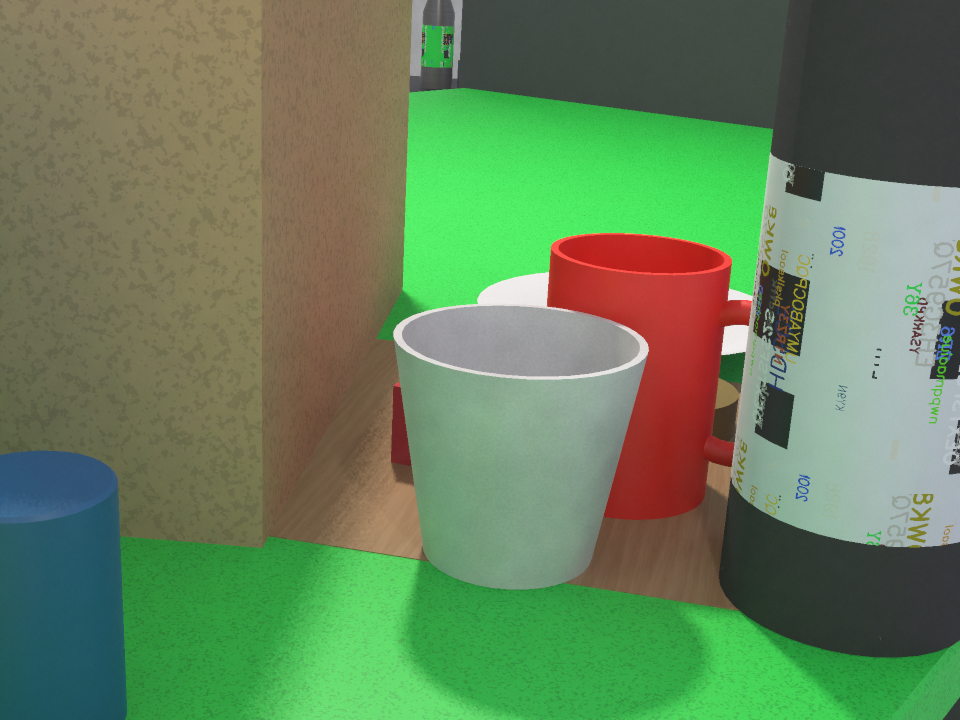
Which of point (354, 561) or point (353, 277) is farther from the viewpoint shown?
point (353, 277)

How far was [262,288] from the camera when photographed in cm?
43.6

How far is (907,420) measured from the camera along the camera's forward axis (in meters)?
0.39

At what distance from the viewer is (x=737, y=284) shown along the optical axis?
0.89m

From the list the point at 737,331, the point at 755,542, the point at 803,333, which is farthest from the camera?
the point at 737,331

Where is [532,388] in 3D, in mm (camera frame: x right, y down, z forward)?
(17, 9, 408)

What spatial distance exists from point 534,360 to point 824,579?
0.14 metres

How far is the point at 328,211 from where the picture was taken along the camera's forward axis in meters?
0.55

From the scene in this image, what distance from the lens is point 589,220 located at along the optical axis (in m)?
1.07

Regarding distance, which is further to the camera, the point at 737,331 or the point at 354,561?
the point at 737,331

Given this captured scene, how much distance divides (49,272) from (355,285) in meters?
0.21

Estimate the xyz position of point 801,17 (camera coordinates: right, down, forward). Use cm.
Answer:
(9.8, -10.4, 38.5)

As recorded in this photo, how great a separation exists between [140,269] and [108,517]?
129 mm

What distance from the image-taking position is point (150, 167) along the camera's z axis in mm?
426

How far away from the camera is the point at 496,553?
1.437 feet

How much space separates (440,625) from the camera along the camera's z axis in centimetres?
41.9

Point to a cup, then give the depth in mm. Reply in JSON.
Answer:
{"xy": [515, 436], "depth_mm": 416}

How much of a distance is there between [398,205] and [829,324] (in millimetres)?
426
